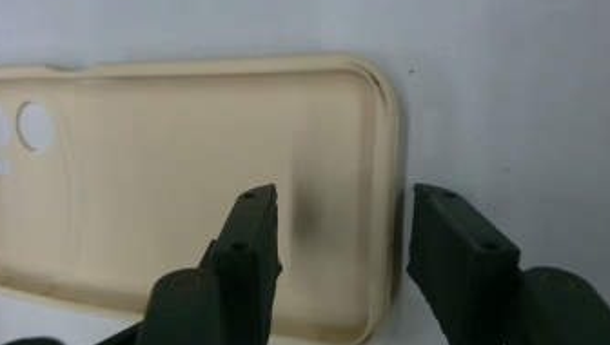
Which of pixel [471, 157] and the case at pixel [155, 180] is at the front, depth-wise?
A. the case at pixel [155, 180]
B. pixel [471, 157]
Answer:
B.
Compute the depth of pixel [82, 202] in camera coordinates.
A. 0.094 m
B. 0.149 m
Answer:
B.
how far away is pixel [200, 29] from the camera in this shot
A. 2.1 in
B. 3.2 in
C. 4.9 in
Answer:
C.
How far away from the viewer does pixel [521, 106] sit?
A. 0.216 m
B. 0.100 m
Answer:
B.
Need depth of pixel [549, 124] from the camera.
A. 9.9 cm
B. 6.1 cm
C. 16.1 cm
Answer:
A.
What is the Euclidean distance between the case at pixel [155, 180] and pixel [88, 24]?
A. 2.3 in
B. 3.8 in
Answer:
A.
